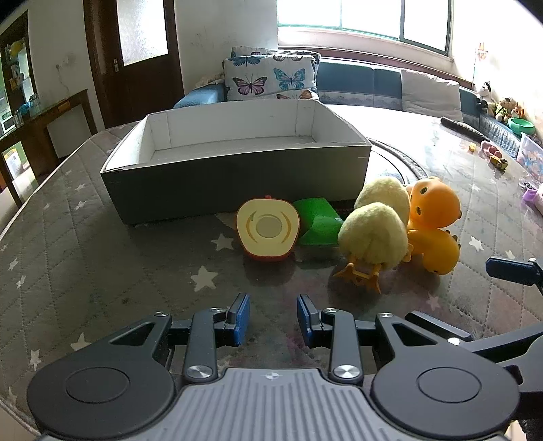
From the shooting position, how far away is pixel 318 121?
0.361 m

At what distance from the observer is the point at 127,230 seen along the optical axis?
0.807 feet

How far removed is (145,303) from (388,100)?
2115 mm

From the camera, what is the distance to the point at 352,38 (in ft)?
5.954

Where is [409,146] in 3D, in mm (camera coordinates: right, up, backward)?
(253, 170, -399)

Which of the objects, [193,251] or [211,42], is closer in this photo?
[193,251]

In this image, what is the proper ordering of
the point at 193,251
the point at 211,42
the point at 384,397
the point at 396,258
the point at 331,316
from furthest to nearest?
the point at 211,42 → the point at 193,251 → the point at 396,258 → the point at 331,316 → the point at 384,397

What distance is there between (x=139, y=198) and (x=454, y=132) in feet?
2.351

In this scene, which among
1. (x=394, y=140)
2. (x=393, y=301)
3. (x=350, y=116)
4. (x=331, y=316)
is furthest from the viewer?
(x=350, y=116)

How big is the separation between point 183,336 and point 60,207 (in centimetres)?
37.5

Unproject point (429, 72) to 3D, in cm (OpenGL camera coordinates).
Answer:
(153.8, 164.3, -173.4)

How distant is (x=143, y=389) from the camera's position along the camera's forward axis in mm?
49

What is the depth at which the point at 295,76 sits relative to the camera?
1.387 metres

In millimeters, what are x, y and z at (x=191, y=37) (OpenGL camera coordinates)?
(-629, 1542, -1403)

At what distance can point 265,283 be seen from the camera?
19.6 centimetres

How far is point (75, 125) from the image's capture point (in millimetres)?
1734

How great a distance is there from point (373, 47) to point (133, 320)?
2.821 meters

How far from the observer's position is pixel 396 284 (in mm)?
190

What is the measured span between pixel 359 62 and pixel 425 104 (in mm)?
636

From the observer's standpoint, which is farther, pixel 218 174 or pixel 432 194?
pixel 218 174

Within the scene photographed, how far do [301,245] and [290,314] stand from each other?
0.231 ft

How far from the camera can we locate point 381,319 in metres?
0.085

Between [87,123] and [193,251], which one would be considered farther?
[87,123]
